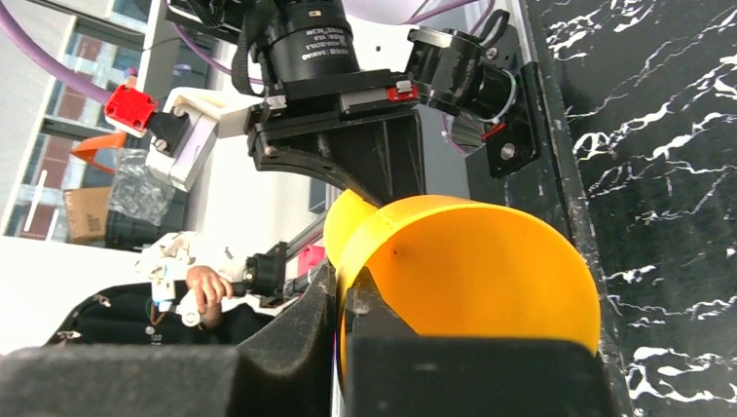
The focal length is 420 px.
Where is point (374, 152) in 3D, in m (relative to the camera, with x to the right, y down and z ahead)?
(0.004, -0.034, 0.262)

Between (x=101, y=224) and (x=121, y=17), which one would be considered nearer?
(x=101, y=224)

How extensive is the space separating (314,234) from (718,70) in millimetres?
765

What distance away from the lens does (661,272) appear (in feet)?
1.106

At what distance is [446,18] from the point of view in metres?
0.691

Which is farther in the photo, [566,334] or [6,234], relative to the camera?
[6,234]

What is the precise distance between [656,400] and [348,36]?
1.158 ft

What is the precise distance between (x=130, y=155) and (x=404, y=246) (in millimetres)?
2254

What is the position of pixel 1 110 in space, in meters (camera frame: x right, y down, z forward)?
(-1.903, -0.507, 2.177)

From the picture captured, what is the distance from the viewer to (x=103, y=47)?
264.8cm

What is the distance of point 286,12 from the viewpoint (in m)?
0.249

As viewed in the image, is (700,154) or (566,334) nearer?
(566,334)

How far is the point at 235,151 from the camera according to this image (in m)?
2.305

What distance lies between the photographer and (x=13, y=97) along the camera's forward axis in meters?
2.231

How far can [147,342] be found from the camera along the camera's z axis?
1.050m

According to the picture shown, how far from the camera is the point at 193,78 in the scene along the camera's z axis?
240.8 centimetres

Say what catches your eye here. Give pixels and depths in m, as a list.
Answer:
- orange bowl [480,267]: 0.188 m

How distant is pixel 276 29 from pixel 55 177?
2.497 meters
